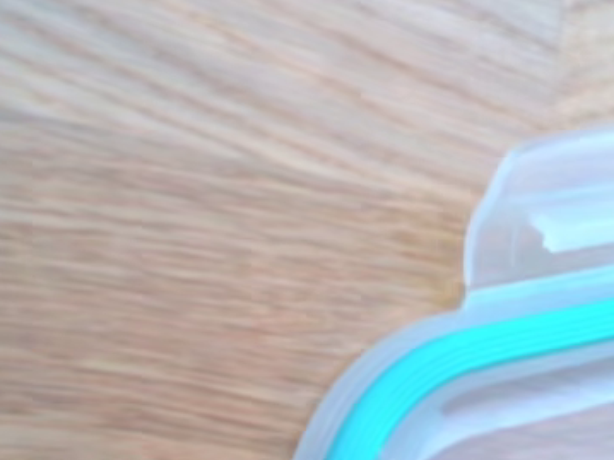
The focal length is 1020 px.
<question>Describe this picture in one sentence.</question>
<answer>A slightly blurry close-up shows part of a clear plastic lid with a turquoise seal and a side flap, lying on a light wood-grain surface.</answer>
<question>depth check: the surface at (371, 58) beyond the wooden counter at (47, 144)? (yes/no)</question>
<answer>Yes</answer>
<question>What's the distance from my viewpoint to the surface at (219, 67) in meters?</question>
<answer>0.156 m</answer>
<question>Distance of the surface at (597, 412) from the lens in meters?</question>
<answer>0.182 m</answer>
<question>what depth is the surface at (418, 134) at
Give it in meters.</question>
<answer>0.171 m</answer>
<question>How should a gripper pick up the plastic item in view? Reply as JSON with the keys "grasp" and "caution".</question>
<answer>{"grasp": "Pinch it by its outer rim, away from the flap", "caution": "Use a gentle grip so the thin plastic flap doesn't bend or crack"}</answer>
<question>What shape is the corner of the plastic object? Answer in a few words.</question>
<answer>Rounded, like a smooth curve</answer>
